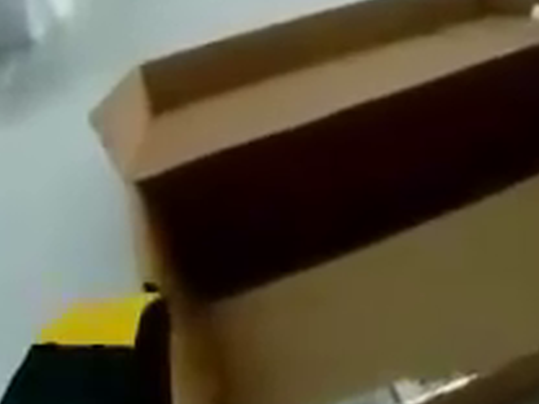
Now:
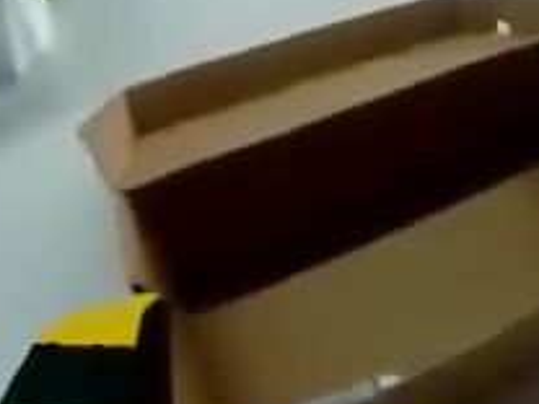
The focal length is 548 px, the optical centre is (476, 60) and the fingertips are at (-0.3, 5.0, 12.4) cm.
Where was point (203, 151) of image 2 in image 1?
[222, 139]
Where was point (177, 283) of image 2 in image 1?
[188, 276]
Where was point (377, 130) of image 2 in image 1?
[405, 120]
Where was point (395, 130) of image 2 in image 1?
[424, 123]
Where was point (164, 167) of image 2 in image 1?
[179, 156]
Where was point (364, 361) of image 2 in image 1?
[384, 364]
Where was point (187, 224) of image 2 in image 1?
[203, 214]
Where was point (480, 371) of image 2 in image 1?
[506, 388]
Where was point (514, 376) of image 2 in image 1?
[538, 387]
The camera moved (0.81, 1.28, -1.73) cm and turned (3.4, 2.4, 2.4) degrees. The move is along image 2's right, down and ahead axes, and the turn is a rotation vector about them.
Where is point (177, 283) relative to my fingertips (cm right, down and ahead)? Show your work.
Same point in image 1: (188, 276)
Lens distortion: too large to triangulate
Depth by eye ≈ 27.3 cm
Right of the camera ≈ -17.9 cm
Down from the camera ≈ 13.4 cm
Offset = (right, down, depth) − fingertips = (-17.9, 13.4, 27.3) − (-0.3, 5.0, 12.4) = (-17.6, 8.4, 14.9) cm
Between the fingers? no
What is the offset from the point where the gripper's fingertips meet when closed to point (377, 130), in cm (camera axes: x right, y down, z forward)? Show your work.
Same point in image 1: (405, 120)
Lens distortion: small
Corrected for the turn = (405, 120) rotated by (-3.4, -2.4, -2.4) degrees = (384, 157)
Shift in y = 157 − 130 = 27 px
Pixels from centre = 157 − 60 = 97 px
Depth = (focal length × move down − pixels from centre × move ahead) ÷ shift = (548 × 1.28 − 97 × (-1.73)) ÷ 27 = (701.44 − (-167.81)) ÷ 27 = 869.25 ÷ 27 = 32.2 cm
Right of the camera ≈ -6.0 cm
Down from the camera ≈ 4.2 cm
Offset = (right, down, depth) − fingertips = (-6.0, 4.2, 32.2) − (-0.3, 5.0, 12.4) = (-5.7, -0.8, 19.8) cm
Between the fingers? no
